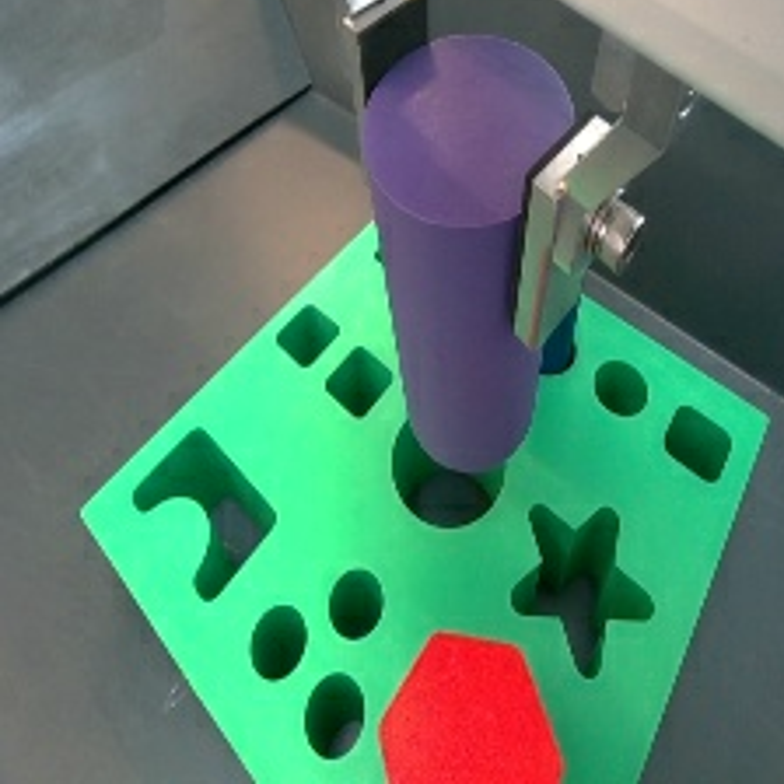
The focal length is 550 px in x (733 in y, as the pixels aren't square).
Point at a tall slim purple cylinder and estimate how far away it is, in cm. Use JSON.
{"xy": [453, 134], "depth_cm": 12.8}
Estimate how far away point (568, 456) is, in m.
0.251
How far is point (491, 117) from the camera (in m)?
0.130
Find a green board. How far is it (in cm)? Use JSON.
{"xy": [278, 533], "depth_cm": 23.4}
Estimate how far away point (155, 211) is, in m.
0.425
